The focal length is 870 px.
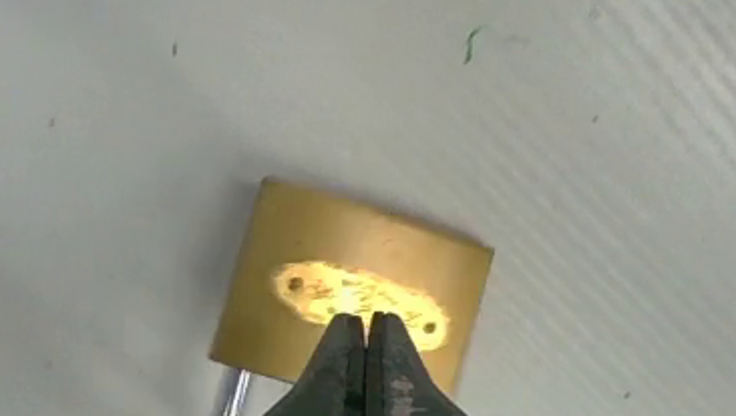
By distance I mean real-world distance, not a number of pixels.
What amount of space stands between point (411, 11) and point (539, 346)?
0.339ft

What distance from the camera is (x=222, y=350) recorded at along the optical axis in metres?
0.243

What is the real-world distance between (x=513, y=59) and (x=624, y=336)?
87mm

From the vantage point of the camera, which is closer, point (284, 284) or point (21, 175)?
point (284, 284)

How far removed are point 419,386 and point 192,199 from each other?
0.158 metres

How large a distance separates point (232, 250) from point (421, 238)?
0.189 ft

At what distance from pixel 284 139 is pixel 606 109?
3.49 inches

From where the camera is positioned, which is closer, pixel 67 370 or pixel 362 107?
pixel 362 107

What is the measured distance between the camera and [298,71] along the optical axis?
0.239 m

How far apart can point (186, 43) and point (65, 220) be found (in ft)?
0.213

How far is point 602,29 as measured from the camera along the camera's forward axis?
0.229 m

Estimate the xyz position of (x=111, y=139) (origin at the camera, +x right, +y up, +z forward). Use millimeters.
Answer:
(-73, 19, 249)

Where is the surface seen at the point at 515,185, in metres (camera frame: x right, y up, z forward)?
(0.041, 0.006, 0.242)

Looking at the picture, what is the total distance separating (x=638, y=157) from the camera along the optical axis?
0.237 m

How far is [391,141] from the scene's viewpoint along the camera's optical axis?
24.2cm

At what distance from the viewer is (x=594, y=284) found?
24.8 centimetres

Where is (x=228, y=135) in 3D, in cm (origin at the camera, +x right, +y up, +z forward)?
(-3.9, 2.0, 24.6)

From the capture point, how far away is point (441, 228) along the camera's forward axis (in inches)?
9.73

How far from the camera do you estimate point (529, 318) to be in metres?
0.252

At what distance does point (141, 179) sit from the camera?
25.1 centimetres

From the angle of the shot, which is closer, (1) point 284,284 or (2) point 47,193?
(1) point 284,284
